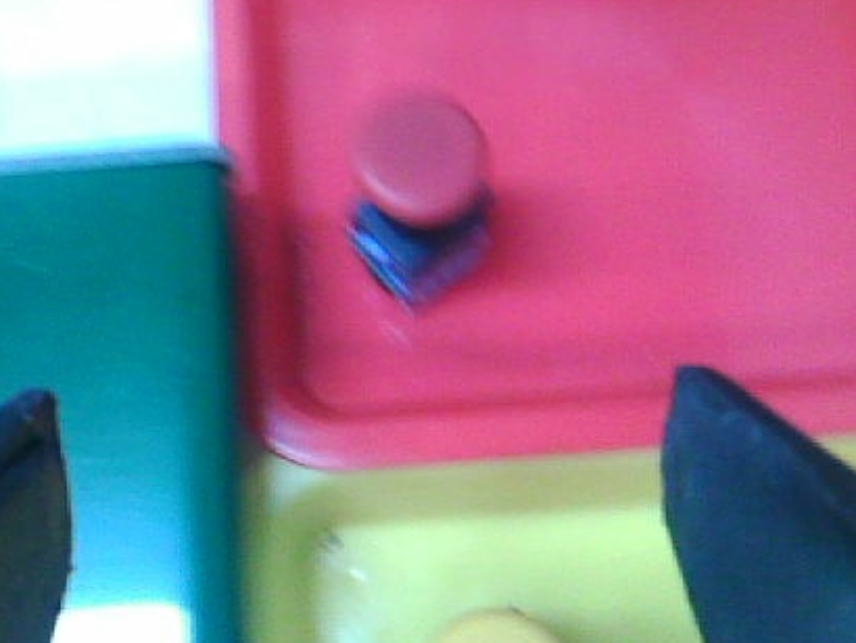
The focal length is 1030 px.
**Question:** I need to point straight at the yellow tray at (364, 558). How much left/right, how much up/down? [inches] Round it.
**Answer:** left 0 inches, down 6 inches

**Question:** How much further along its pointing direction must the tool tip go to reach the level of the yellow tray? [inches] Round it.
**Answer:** 6 inches

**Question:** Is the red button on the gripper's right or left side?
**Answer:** right

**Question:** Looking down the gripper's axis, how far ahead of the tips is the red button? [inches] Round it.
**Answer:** 6 inches

